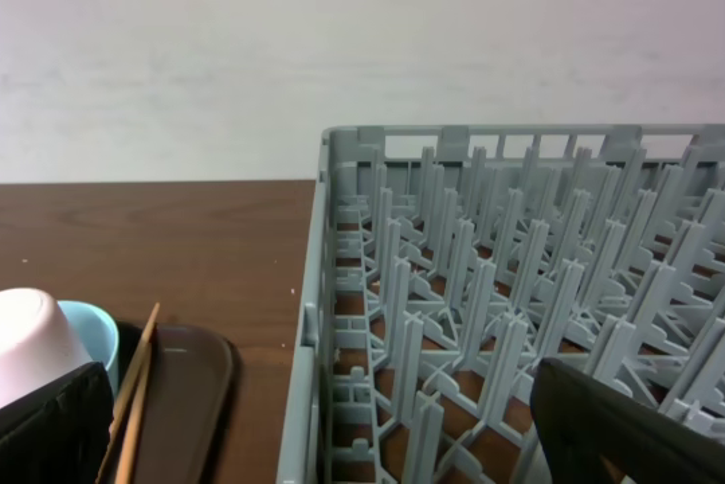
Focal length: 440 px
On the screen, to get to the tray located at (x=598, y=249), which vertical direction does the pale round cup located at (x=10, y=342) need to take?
up
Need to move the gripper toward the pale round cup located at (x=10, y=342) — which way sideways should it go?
left
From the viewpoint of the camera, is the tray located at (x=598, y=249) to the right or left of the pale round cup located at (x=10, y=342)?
right
